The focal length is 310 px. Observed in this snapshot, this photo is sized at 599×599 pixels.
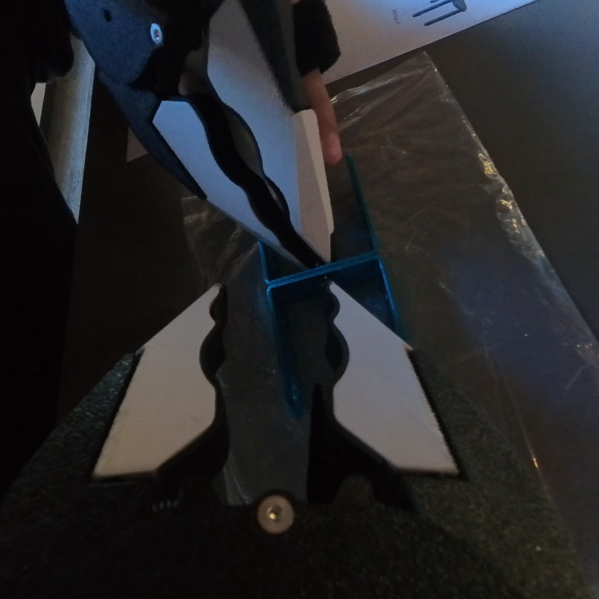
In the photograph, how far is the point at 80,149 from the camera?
1556 mm

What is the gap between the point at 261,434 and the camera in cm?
15.7

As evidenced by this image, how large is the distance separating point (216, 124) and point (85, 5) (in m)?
0.065

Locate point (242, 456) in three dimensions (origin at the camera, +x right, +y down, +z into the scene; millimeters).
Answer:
(-31, 82, 156)

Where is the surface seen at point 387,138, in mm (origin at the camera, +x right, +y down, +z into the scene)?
(50, -94, 192)

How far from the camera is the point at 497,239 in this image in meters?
0.158

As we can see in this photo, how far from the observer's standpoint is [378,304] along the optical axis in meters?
0.162

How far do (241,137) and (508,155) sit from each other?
13.5cm

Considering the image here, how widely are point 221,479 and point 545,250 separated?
19.1 cm

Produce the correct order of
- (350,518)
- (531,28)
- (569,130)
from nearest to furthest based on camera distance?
1. (350,518)
2. (569,130)
3. (531,28)

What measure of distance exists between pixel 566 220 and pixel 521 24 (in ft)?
0.404

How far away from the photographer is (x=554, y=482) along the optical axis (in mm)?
123

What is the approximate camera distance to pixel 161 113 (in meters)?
0.140

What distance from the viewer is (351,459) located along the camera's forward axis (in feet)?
0.225

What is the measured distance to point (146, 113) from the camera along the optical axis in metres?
0.143

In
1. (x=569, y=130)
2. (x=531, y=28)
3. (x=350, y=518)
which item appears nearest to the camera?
(x=350, y=518)

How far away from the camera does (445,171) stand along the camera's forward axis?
17.6cm

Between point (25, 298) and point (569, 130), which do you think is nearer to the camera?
point (569, 130)

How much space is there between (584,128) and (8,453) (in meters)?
0.368

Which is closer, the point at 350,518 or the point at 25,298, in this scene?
the point at 350,518

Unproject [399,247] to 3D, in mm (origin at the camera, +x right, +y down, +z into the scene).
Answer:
(52, -27, 170)

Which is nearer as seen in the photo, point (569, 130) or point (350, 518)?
point (350, 518)

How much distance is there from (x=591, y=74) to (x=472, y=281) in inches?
4.76
